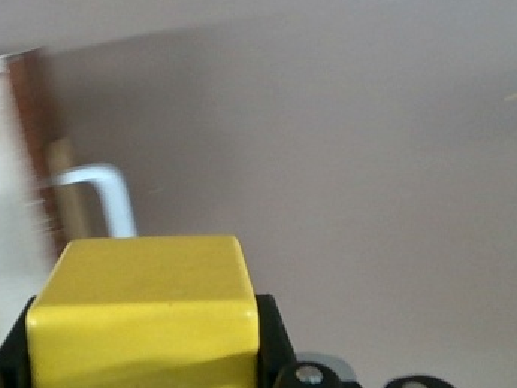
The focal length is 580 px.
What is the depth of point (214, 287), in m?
0.13
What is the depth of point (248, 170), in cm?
50.3
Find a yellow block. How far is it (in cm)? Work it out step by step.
Location: (145, 323)
Endpoints: (30, 352), (256, 352)
Size in the image = 256 - 30 = 226 px
True size ≈ 4.9 cm
Depth = focal length × true size / size in the image = 580 × 4.9 / 226 = 12.6 cm
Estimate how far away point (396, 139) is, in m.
0.49
